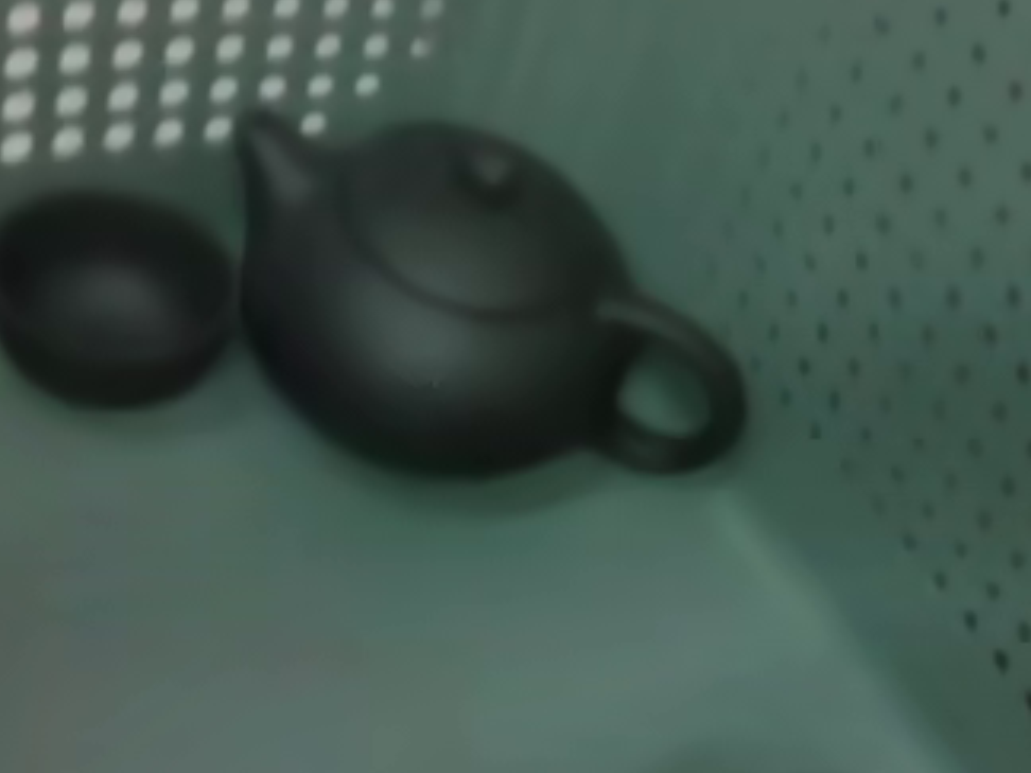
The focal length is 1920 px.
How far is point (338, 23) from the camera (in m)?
0.374
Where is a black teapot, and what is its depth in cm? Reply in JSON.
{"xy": [453, 306], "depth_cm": 37.2}
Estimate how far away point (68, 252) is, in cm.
38.0
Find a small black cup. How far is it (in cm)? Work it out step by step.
Location: (109, 297)
Edge pixels: (106, 192), (106, 405)
Size in the image = 405 − 192 = 213 px
Actual size ≈ 4.3 cm
Distance from the camera = focal length × actual size ÷ size in the image = 1920 × 4.3 ÷ 213 = 38.8 cm
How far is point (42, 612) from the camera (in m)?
0.349
